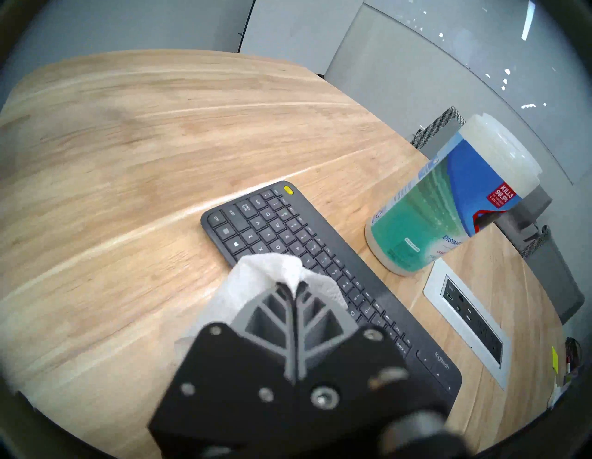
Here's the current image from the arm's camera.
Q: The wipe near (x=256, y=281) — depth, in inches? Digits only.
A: 5.3
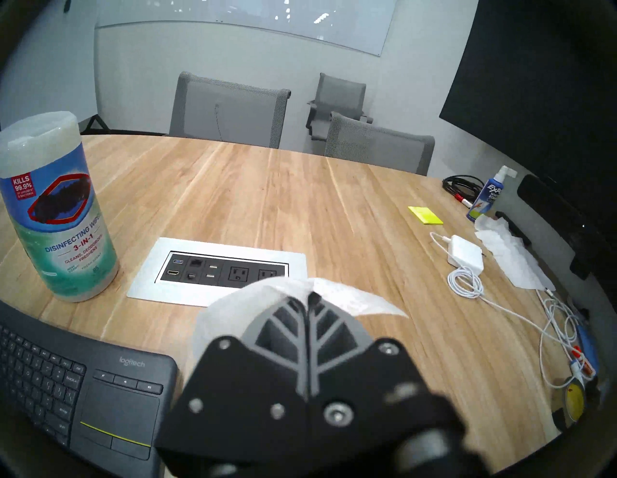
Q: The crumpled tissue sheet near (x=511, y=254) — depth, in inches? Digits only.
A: 21.9
